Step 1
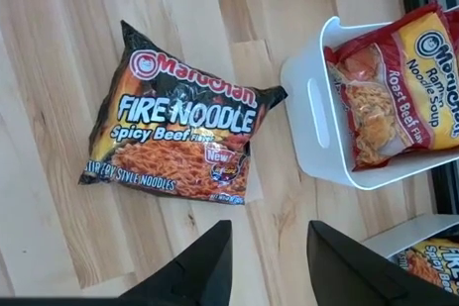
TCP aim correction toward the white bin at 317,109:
right: 53 mm, up: 17 mm
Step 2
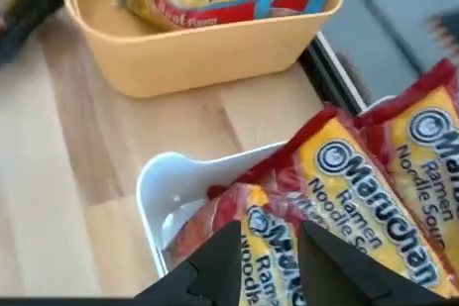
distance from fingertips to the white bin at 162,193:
105 mm
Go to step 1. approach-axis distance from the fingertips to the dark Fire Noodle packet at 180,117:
142 mm
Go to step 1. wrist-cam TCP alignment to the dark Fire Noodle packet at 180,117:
left: 56 mm, up: 16 mm
